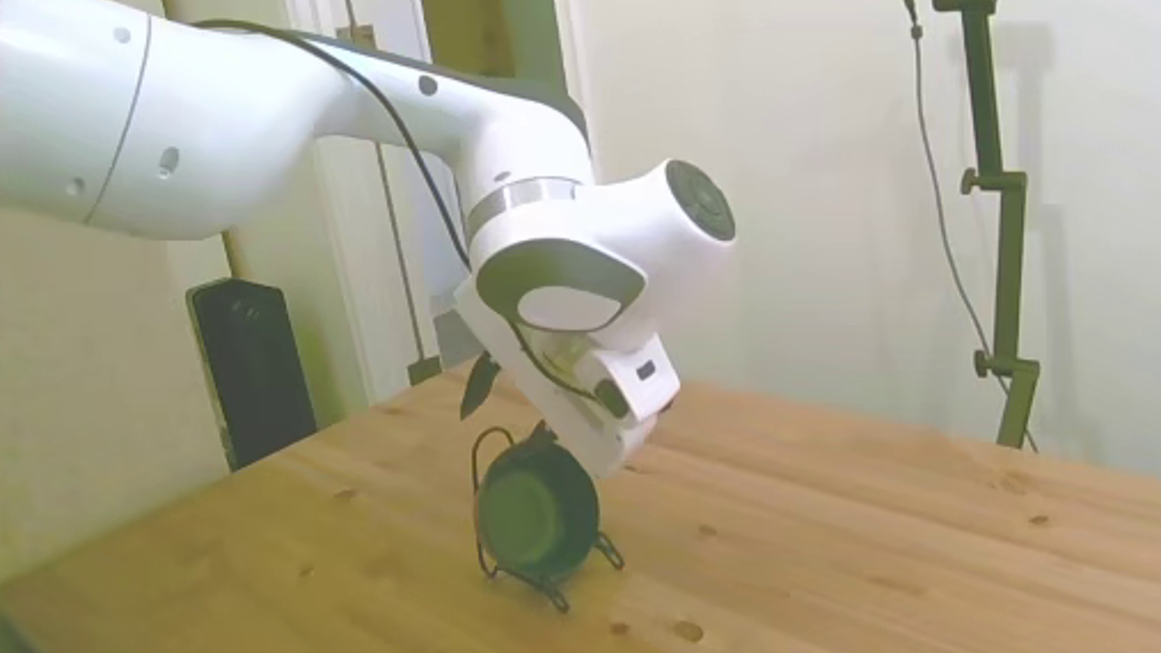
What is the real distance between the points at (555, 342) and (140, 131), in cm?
33.4
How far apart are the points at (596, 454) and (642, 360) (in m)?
0.090
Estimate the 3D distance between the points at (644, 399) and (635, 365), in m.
0.027
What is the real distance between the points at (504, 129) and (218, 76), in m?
0.204
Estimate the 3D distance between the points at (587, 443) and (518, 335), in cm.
10.2
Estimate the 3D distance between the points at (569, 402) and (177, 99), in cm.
39.2
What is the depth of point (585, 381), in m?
0.679
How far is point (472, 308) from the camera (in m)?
0.751
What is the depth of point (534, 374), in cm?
73.4
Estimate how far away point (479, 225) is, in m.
0.578
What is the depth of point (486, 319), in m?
0.746
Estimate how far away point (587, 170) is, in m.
0.614
